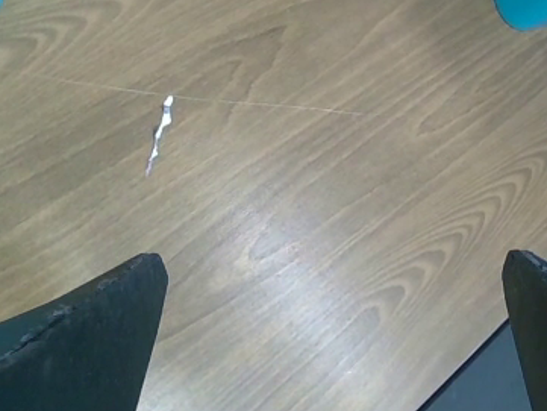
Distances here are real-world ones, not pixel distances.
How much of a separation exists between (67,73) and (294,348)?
19.5 cm

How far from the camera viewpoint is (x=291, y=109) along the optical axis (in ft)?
1.203

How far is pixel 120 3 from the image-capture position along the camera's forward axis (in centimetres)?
34.0

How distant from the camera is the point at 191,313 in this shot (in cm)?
32.5

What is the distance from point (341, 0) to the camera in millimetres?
393

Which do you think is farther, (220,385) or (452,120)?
(452,120)

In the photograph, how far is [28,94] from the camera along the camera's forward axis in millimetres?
315

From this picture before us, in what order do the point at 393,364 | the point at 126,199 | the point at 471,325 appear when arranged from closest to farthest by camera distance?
the point at 126,199
the point at 393,364
the point at 471,325

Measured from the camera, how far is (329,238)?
1.185 feet

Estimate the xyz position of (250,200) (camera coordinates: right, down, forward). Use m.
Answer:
(-0.012, -0.003, 0.348)

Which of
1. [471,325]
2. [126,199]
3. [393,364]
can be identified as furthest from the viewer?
[471,325]

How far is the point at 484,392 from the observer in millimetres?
381

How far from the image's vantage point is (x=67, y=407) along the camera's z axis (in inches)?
4.02

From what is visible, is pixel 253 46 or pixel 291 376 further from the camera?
pixel 253 46

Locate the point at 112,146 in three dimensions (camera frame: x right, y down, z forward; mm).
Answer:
(-85, -32, 325)

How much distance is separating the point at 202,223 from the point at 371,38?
0.571 feet

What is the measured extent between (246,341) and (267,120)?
0.427 feet

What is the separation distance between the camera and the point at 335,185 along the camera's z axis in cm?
36.9

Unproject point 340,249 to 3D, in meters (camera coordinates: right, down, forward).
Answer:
(0.041, 0.027, 0.362)

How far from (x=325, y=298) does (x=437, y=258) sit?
0.285 ft

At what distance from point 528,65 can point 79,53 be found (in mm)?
328

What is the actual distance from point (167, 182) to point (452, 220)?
19.2cm

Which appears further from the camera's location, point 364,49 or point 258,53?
point 364,49
